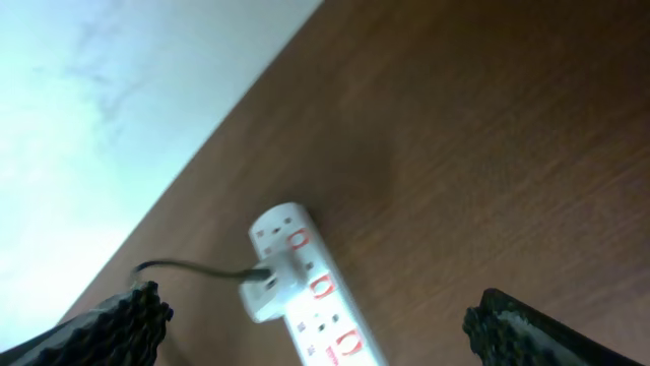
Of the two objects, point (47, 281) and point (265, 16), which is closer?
point (265, 16)

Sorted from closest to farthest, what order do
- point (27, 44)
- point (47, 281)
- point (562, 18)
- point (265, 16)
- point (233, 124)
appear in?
1. point (562, 18)
2. point (27, 44)
3. point (265, 16)
4. point (233, 124)
5. point (47, 281)

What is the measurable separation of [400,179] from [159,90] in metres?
0.33

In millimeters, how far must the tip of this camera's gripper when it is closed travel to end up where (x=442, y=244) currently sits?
222

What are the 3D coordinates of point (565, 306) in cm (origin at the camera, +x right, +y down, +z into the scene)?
(17.3, 8.9, 23.3)

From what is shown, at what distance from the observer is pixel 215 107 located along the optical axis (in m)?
0.49

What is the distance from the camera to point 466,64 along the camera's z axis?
0.31 m

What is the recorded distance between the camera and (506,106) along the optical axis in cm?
28.1

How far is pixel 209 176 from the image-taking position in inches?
19.61

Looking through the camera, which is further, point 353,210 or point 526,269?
point 353,210

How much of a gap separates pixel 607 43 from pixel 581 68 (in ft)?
0.08

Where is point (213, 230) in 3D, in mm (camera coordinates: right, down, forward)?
(-154, 69, 468)

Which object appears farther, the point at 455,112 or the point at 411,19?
the point at 411,19

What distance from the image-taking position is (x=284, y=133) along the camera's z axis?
0.43m

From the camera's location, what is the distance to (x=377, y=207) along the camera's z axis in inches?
13.10

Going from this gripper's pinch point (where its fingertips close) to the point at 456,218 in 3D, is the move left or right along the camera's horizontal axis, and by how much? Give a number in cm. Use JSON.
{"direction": "right", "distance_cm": 11.8}

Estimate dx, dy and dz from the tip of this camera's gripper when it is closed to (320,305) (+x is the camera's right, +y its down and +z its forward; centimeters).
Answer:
(-0.1, 8.2, 21.7)

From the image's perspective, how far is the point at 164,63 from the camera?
402 mm

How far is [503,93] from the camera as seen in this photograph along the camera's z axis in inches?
11.23

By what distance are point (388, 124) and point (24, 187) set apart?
18.88 inches

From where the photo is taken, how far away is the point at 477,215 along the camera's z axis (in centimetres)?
27.8

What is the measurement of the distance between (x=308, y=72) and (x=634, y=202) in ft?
1.12

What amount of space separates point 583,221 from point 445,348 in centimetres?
14.4

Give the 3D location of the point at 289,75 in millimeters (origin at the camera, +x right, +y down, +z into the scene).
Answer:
(-43, -143, 442)

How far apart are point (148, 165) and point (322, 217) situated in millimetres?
309

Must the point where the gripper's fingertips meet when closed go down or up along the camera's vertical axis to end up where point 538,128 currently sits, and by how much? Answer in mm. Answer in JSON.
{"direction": "up", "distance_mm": 78}

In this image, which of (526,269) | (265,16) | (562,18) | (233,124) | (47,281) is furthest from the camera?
(47,281)
